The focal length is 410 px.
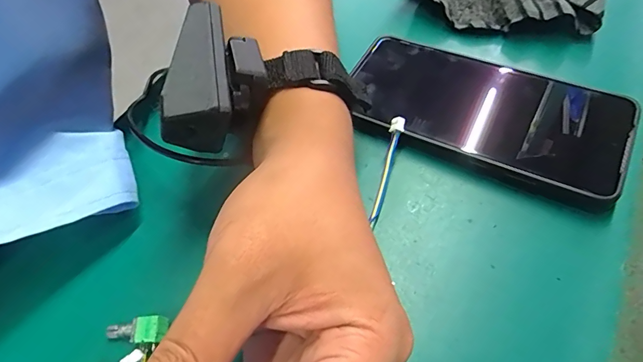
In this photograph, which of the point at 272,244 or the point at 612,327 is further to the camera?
the point at 612,327

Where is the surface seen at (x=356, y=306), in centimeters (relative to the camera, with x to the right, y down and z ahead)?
(1.1, 4.0, 13.2)

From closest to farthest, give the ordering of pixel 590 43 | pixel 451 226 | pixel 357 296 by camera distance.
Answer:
pixel 357 296, pixel 451 226, pixel 590 43

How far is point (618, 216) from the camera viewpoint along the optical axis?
209 millimetres

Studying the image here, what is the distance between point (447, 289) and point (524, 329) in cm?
3.7

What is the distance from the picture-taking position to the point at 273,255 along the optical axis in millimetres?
134

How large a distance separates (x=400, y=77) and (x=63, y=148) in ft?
0.653

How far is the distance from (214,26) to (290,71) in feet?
0.135

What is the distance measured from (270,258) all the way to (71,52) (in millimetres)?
204

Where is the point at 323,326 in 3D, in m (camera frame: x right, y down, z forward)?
(0.001, 0.047, 0.132)

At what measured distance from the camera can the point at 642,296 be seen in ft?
0.621

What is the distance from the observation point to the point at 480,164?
226 mm

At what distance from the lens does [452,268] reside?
0.205 meters

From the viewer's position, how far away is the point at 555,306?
0.191 m

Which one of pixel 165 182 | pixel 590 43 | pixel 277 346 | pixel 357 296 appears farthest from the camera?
pixel 590 43

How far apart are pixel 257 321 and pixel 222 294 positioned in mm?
15

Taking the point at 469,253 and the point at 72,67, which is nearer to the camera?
the point at 469,253

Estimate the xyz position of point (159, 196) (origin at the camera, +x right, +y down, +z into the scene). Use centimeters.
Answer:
(-9.4, 0.9, 24.1)

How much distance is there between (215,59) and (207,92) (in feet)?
0.062

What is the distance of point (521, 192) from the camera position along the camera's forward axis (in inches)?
8.72

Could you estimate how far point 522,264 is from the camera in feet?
0.661

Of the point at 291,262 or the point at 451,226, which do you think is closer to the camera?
the point at 291,262

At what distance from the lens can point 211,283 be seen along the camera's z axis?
0.424ft
